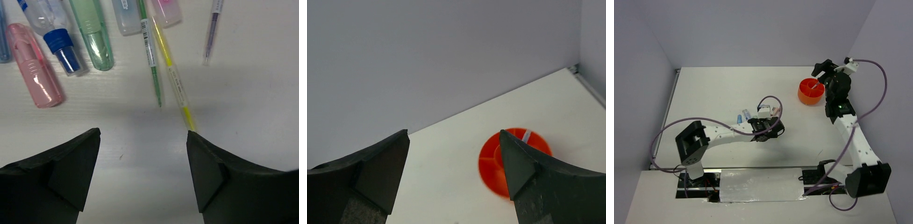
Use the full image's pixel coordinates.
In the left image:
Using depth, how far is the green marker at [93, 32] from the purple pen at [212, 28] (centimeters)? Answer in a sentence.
I get 12.6 cm.
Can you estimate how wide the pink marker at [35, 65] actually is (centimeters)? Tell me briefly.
About 2.6 cm across.
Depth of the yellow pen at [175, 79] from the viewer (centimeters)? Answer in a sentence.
The camera is 20.7 cm from the yellow pen at [175, 79].
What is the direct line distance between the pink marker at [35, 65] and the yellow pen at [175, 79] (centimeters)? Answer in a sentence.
I get 14.5 cm.
